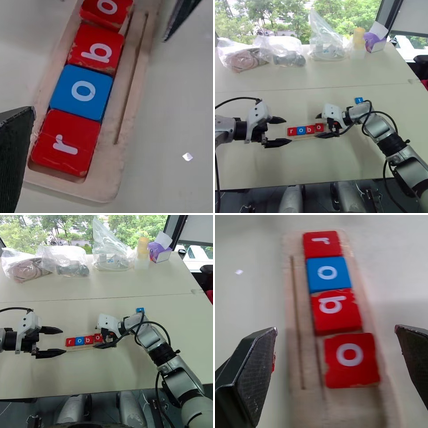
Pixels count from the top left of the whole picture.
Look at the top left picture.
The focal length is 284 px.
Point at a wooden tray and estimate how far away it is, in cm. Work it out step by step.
Position in the image: (130, 103)
Endpoints: (46, 73), (139, 95)
Size in the image = √((139 − 46)² + (95 − 73)²) = 96 px
Real size ≈ 6.0 cm
Depth = focal length × real size / size in the image = 284 × 6.0 / 96 = 17.8 cm
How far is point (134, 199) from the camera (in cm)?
15.1
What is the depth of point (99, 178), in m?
0.15
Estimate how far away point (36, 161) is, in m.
0.15
